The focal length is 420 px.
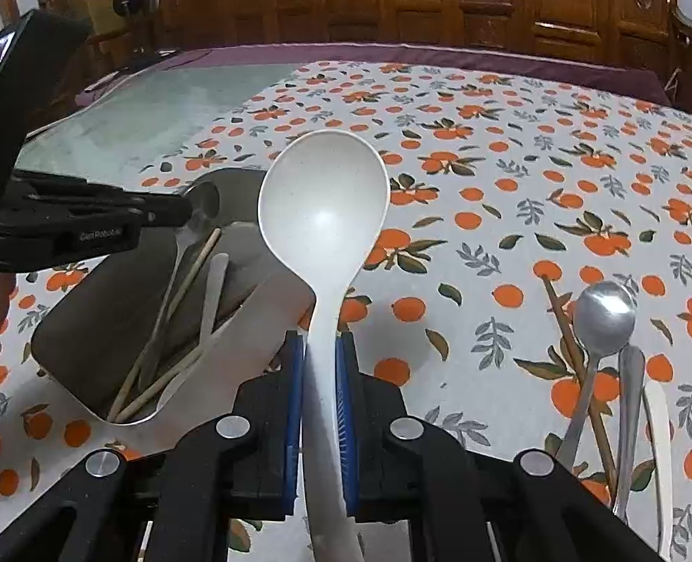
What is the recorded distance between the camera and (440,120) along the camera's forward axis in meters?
0.462

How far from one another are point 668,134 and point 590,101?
0.421 ft

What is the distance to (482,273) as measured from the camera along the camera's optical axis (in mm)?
281

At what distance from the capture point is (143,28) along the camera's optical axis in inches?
61.80

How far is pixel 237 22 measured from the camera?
1.434 m

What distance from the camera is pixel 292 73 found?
2.196ft

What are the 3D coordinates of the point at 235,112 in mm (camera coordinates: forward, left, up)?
(559, 158, 243)

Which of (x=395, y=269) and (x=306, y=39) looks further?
(x=306, y=39)

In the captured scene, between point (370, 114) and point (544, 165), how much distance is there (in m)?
0.227

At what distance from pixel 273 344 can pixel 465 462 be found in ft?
0.604

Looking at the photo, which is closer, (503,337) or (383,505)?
(383,505)

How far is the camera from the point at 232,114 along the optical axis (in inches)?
21.72

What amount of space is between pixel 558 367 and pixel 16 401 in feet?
1.190

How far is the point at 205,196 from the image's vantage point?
31.8cm

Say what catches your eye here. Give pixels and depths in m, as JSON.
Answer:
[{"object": "metal spoon", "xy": [604, 308], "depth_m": 0.215}, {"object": "tray", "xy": [96, 315], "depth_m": 0.251}, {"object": "white ladle", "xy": [325, 206], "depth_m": 0.160}, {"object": "orange-print tablecloth", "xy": [526, 192], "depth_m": 0.341}]

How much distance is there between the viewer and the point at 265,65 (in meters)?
0.741

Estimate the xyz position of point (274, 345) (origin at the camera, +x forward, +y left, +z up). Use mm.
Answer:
(244, 42, -38)

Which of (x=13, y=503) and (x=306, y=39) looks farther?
(x=306, y=39)
